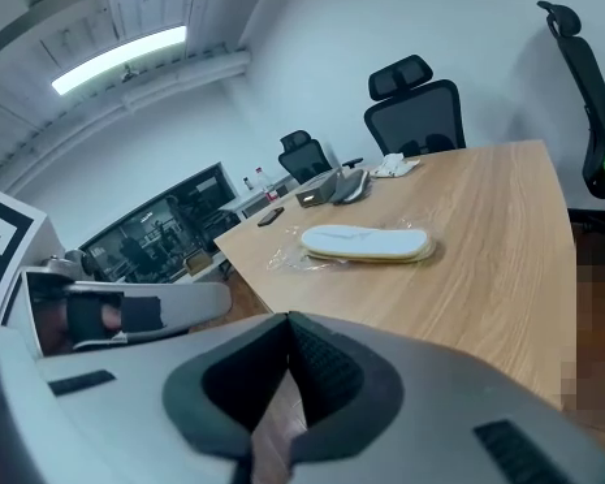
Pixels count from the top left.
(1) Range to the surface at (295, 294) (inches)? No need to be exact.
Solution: 14
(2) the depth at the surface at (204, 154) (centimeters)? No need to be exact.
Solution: 250
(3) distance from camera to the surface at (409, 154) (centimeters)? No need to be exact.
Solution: 96
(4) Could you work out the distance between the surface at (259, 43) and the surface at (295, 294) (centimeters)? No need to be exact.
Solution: 286
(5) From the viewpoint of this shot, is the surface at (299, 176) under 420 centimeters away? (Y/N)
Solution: Y.
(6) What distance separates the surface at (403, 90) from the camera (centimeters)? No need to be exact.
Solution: 82
